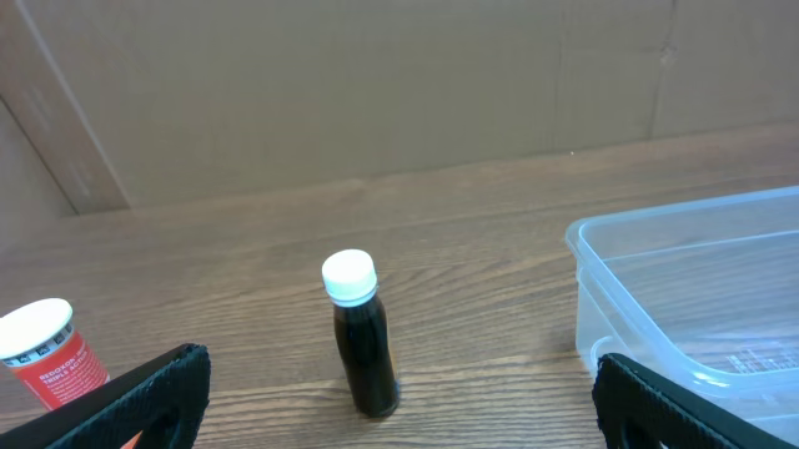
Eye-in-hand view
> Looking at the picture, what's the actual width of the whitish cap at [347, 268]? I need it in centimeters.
2.9 centimeters
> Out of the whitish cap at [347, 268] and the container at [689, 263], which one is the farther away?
the container
